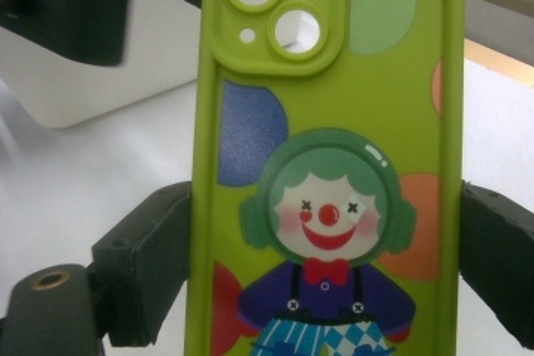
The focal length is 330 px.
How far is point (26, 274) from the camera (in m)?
0.181
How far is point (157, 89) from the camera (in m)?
0.281
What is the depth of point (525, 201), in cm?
23.1
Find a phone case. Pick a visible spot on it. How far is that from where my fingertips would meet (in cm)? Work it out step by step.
Where the fingertips would meet: at (316, 195), depth ≈ 11.2 cm
Phone case: at (328, 168), depth ≈ 8.0 cm
Ahead = object depth - fingertip depth = 8.0 - 11.2 = -3.2 cm
Right of the fingertips ≈ 0.0 cm
Down from the fingertips ≈ -0.8 cm
Straight-line distance = √(ahead² + right² + down²) = √((-3.2)² + 0.0² + (-0.8)²) = 3.3 cm
